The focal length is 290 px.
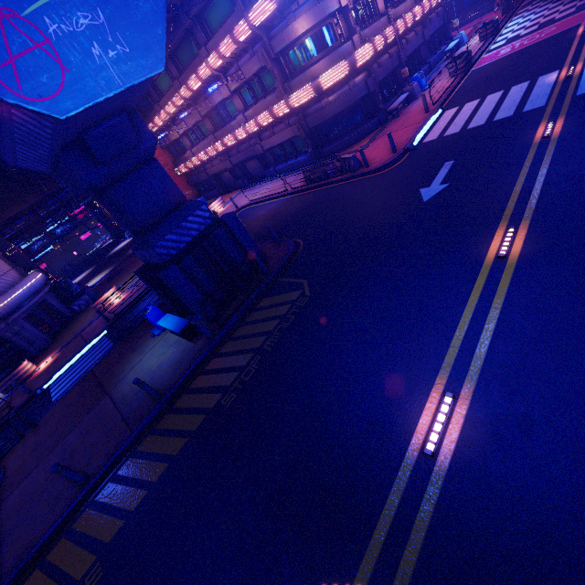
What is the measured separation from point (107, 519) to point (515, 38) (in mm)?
33517

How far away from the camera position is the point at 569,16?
17.9m

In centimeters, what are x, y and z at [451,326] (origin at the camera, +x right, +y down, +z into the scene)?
(354, 76, 652)

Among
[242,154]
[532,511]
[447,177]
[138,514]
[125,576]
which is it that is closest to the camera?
[532,511]

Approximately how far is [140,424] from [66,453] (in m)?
3.57

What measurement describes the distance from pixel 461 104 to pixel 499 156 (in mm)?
8324

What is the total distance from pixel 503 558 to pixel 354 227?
10.5 meters

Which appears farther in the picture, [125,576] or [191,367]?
[191,367]

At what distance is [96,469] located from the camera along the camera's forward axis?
8.86m

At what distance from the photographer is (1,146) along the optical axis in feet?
29.8

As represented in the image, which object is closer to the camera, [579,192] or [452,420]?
[452,420]

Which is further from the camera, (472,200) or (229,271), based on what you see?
(229,271)

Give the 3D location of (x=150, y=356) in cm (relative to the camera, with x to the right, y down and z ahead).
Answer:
(-611, 277, 1257)

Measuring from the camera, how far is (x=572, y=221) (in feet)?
22.7

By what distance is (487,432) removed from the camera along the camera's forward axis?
477 centimetres

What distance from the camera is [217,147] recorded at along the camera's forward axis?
88.7 ft

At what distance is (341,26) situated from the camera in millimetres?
17609

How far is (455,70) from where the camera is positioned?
20188mm

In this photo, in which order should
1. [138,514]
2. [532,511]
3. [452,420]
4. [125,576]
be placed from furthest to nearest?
[138,514] > [125,576] > [452,420] > [532,511]

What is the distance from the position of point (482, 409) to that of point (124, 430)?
33.5 feet

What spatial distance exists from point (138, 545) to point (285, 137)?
78.4 feet

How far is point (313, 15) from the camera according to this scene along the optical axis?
16.8 metres

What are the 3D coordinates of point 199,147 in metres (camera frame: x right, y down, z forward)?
(-9.32, -14.55, 29.38)
